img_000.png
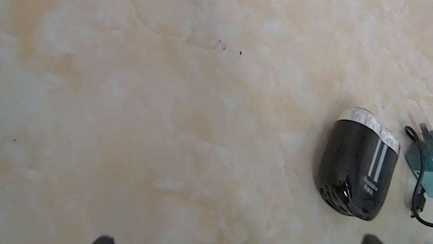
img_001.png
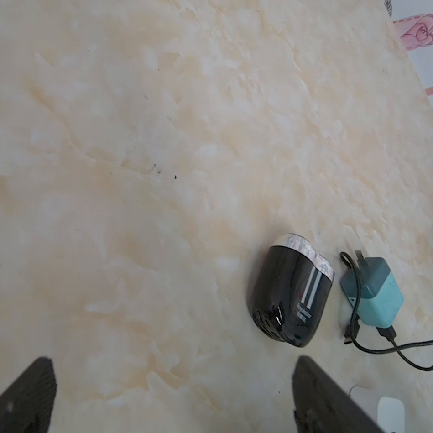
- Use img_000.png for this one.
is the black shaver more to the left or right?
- Right.
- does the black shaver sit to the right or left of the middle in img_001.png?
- Right.
